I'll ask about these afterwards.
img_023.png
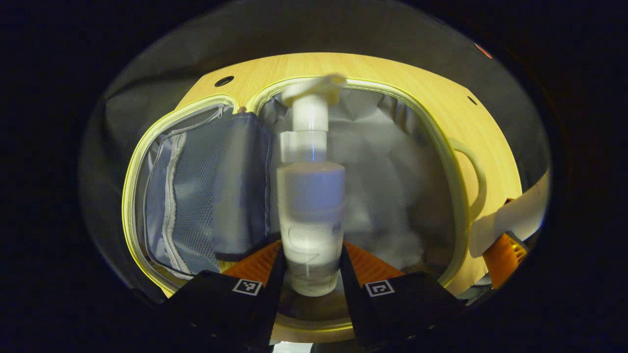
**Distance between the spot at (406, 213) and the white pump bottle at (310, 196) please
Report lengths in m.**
approx. 0.164 metres

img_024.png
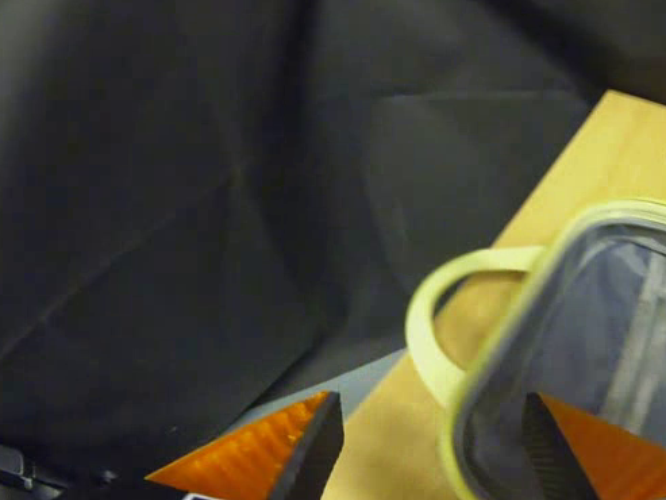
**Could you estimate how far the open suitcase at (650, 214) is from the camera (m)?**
approx. 0.292 metres

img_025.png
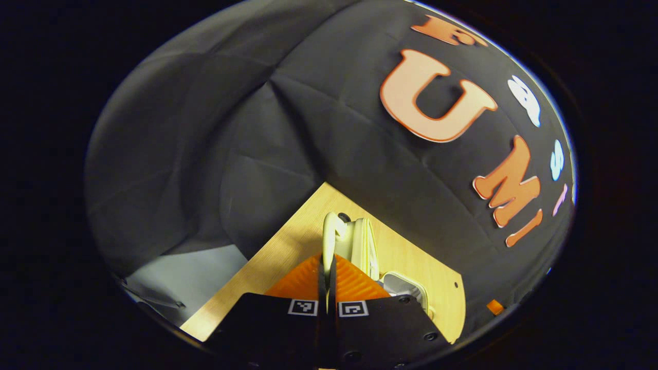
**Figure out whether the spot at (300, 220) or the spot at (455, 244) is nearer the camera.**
the spot at (300, 220)

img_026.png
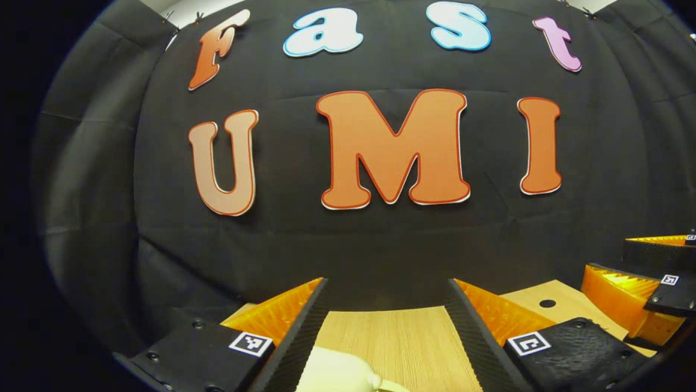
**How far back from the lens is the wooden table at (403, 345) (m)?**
approx. 0.524 metres

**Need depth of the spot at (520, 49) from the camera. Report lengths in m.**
approx. 0.431 metres

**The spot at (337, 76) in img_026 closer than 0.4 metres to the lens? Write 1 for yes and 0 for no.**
0

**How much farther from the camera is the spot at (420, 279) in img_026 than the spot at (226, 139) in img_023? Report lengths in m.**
0.448 metres

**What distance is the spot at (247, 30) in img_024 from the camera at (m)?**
approx. 0.485 metres

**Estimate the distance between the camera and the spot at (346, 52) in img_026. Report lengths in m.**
approx. 0.527 metres

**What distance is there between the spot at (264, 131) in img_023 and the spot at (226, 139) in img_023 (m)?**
approx. 0.054 metres

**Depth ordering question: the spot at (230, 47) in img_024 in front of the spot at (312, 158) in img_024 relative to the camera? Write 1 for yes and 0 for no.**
1

